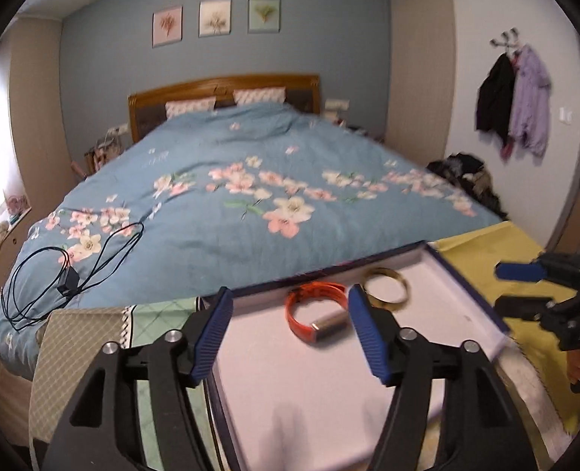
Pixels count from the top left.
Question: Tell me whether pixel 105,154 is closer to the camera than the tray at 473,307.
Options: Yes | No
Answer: No

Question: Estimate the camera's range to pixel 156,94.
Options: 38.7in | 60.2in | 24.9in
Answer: 60.2in

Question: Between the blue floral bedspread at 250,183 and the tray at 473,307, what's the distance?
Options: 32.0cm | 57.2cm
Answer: 57.2cm

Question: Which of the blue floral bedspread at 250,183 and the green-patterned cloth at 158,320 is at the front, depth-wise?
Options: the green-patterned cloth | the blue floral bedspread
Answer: the green-patterned cloth

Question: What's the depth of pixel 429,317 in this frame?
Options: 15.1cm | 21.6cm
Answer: 21.6cm

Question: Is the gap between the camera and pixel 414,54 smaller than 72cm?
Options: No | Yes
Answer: No

